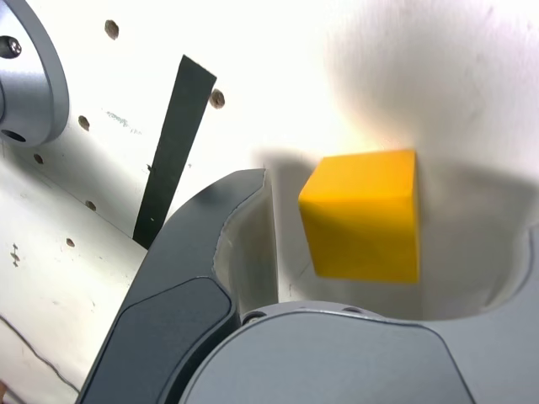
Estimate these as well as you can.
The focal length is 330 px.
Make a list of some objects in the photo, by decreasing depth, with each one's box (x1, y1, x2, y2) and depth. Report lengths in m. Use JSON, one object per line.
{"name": "black tape strip", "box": [133, 56, 216, 249], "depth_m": 0.161}
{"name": "yellow cube", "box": [299, 150, 419, 283], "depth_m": 0.115}

